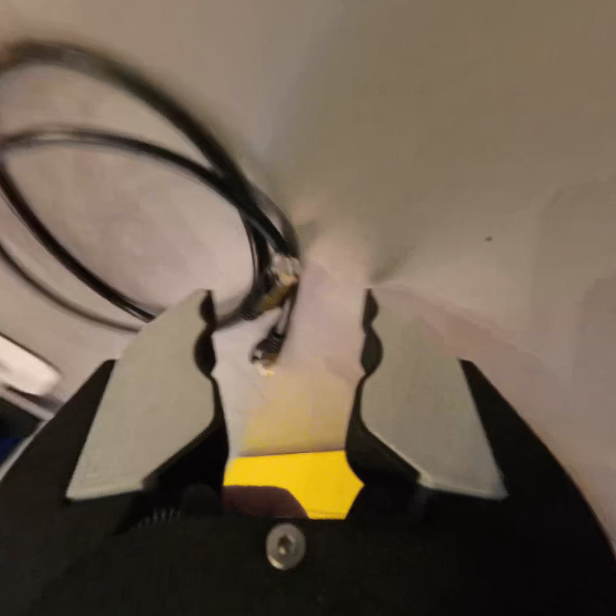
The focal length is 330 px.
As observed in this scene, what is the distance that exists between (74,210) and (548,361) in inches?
9.36

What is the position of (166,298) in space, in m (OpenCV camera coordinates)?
(-0.087, -0.005, 0.196)

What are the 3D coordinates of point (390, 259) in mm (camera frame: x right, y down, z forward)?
(33, -19, 137)

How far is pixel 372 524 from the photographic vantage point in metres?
0.051

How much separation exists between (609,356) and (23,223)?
0.974 feet

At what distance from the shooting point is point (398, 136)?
0.104 m

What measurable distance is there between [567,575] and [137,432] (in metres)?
0.078

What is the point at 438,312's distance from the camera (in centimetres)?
14.9

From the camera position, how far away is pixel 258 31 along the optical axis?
0.093 metres

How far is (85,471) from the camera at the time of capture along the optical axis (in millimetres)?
59

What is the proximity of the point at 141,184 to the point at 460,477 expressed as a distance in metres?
0.154

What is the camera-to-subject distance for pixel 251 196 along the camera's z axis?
0.129m

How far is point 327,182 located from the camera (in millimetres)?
120

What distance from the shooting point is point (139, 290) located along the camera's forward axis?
197mm

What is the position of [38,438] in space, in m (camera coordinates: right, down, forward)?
(-0.056, 0.027, 0.065)

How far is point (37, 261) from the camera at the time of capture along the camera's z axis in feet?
0.672

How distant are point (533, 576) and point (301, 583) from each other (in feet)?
0.114

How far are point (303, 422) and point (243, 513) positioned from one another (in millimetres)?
171
